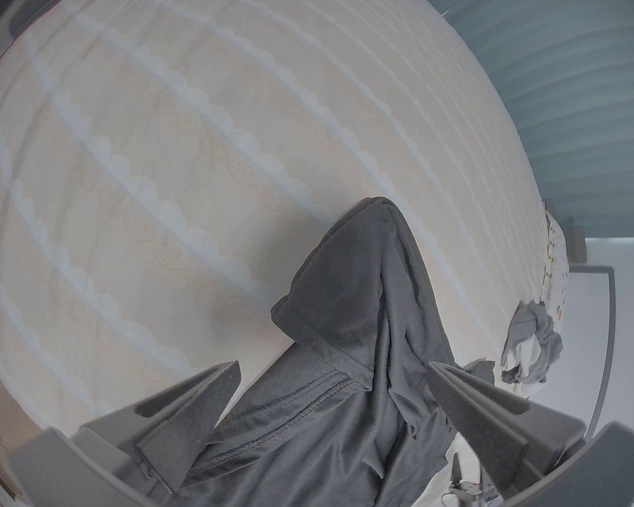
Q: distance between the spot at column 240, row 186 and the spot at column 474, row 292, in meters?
My estimate is 0.349 meters.

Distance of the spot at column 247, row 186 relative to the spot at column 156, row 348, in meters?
My estimate is 0.131 meters.

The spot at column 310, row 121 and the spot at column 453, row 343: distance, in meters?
It comes to 0.325 meters.

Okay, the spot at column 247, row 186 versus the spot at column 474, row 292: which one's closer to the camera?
The spot at column 247, row 186.

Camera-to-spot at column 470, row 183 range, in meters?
Estimated at 0.276 meters.

